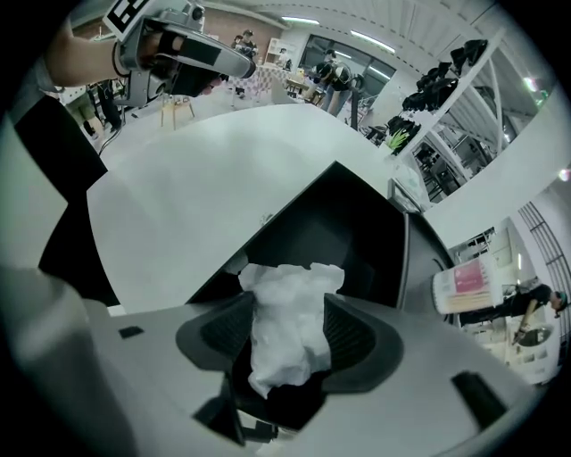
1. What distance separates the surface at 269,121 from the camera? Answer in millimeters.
Estimated at 290mm.
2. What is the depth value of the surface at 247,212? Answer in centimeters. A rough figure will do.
Estimated at 16cm.
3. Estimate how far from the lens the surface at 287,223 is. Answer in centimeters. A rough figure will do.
17cm, roughly.
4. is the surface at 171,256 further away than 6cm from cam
Yep
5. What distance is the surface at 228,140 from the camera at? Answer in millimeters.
The depth is 212mm.
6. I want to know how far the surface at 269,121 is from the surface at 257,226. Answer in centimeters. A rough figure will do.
About 30cm apart.
